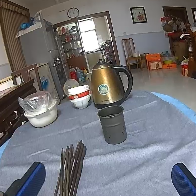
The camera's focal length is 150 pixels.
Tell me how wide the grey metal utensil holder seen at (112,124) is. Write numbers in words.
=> Three inches.
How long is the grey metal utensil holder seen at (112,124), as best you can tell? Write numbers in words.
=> Five inches.
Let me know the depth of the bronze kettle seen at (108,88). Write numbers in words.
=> Twenty-seven inches.
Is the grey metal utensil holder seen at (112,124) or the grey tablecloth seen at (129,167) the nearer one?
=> The grey tablecloth.
